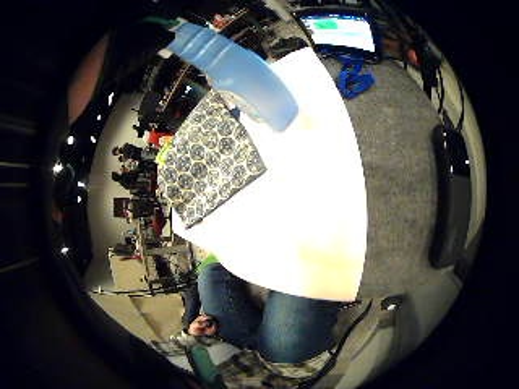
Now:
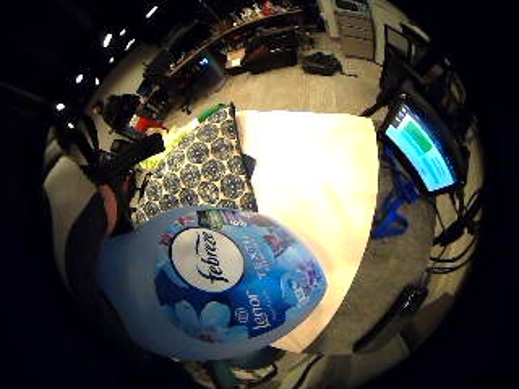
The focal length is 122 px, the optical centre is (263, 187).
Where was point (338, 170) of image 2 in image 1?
[293, 78]
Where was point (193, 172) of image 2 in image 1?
[197, 131]
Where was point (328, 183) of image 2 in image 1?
[289, 88]
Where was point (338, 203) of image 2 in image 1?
[301, 92]
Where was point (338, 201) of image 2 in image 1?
[301, 92]
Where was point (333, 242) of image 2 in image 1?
[311, 115]
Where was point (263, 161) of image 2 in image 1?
[244, 105]
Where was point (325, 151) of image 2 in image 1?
[281, 76]
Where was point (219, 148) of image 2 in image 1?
[212, 111]
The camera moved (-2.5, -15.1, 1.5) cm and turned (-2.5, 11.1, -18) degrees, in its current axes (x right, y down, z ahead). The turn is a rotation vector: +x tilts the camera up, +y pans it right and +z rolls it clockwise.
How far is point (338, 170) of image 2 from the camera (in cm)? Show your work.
Same point in image 1: (293, 78)
Lens distortion: too large to triangulate
Depth by eye ≈ 15.0 cm
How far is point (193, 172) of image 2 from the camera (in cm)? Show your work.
Same point in image 1: (197, 131)
Lens distortion: too large to triangulate
Depth by eye ≈ 18.0 cm
